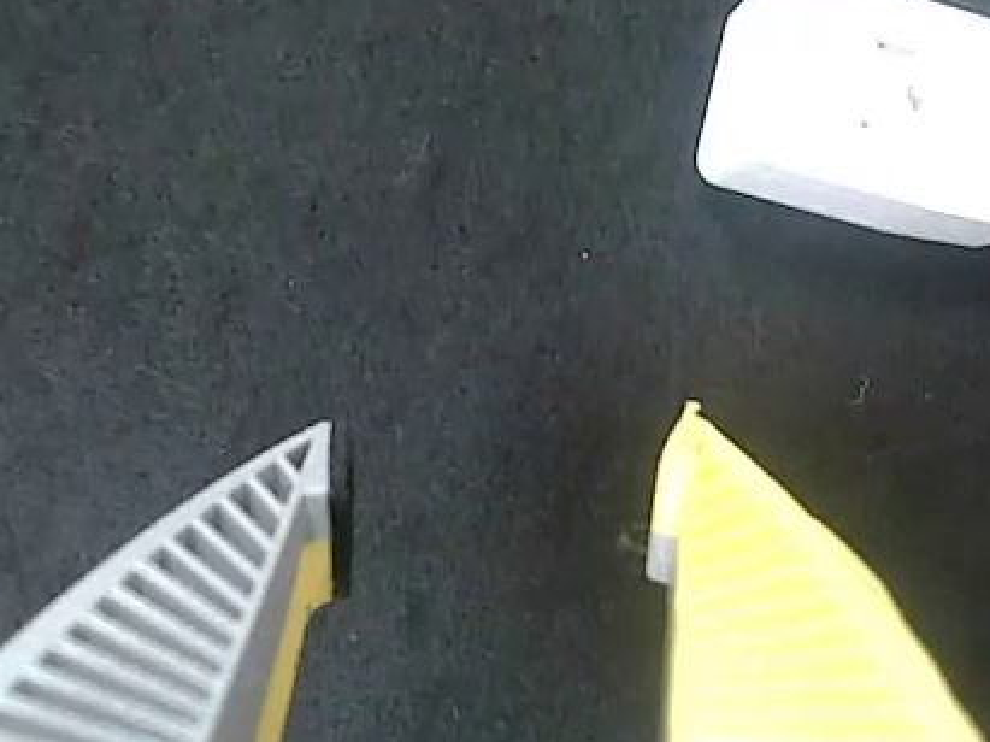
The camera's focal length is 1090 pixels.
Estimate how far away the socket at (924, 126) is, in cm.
15.2
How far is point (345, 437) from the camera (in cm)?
17.0
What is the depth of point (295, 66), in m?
0.18
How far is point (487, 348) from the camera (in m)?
0.17
